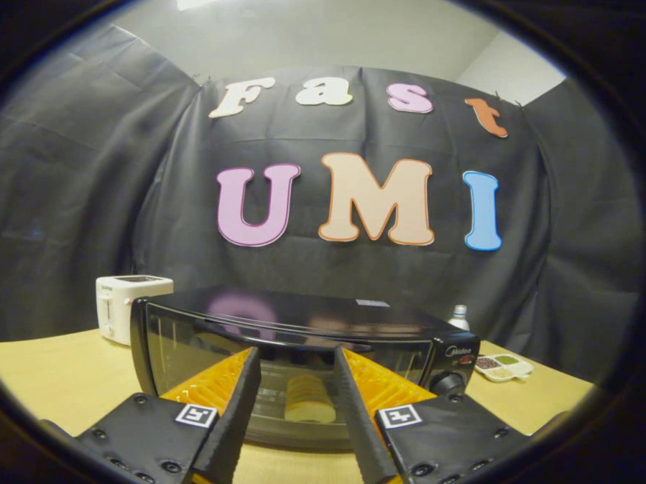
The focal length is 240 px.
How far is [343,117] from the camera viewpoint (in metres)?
0.757

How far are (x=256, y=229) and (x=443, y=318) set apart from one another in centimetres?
66.6

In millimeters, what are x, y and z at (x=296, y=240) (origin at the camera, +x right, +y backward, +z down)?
(-77, -687, -7)

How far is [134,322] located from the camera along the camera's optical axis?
159 mm

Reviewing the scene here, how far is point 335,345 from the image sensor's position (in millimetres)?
155

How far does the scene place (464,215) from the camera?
0.652 meters

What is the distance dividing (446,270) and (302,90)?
0.988 meters

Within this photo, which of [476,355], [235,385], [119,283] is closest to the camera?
[235,385]

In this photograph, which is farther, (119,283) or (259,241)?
(259,241)

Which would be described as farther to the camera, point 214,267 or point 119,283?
point 214,267

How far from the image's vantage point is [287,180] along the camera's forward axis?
715 mm

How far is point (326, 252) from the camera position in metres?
0.673

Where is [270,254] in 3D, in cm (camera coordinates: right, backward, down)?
(-15.7, -69.3, 4.2)

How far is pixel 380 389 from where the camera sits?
0.280ft

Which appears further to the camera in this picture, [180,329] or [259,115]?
[259,115]

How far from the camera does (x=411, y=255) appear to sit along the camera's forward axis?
0.653m

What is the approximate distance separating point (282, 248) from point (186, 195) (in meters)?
0.451

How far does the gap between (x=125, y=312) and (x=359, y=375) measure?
0.482 metres

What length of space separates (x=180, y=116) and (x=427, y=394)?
4.230ft

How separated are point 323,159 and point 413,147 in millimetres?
317

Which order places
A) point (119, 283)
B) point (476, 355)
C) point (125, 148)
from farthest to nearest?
point (125, 148), point (119, 283), point (476, 355)

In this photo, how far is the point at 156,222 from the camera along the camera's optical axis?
28.52 inches

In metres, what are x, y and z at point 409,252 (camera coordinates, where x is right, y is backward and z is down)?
(0.252, -0.654, 0.032)
